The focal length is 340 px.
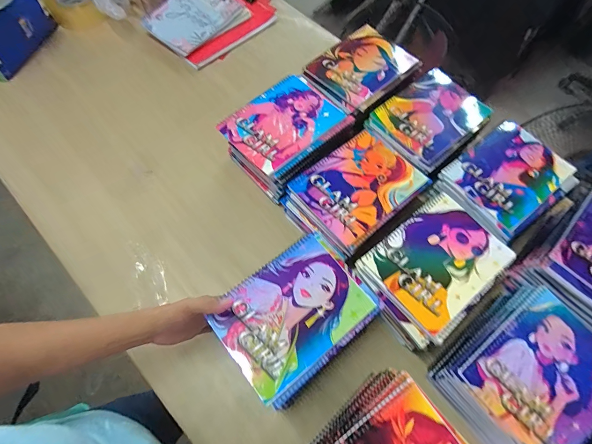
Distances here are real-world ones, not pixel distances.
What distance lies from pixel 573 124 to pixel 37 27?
281.3cm

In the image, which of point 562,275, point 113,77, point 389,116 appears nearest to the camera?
point 562,275

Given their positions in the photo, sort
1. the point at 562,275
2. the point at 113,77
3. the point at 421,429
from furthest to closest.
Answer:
the point at 113,77, the point at 562,275, the point at 421,429

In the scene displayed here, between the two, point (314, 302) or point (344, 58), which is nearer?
point (314, 302)

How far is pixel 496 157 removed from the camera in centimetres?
62.7

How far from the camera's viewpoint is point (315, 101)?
2.154 ft

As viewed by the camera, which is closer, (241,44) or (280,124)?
(280,124)

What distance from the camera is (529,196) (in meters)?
0.584

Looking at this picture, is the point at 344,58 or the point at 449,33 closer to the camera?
the point at 344,58

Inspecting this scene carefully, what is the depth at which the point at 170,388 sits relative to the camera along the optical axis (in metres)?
0.518

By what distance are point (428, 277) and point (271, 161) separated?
318 mm

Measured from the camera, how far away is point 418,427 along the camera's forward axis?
422 mm

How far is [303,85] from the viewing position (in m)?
0.692

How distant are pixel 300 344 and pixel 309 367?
32mm

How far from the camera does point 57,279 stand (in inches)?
77.71

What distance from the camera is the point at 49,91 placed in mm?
857

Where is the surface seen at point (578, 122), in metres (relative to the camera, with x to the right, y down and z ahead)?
(1.839, -0.651, 2.197)

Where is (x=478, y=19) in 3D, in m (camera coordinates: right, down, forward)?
(1.087, -1.204, 2.007)

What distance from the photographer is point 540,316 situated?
19.52 inches

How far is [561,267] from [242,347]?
514mm

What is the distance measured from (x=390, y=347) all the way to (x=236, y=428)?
0.275 m

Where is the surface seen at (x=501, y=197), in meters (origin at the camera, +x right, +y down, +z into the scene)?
(0.355, -0.042, 0.584)

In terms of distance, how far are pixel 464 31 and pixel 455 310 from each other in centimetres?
220.7
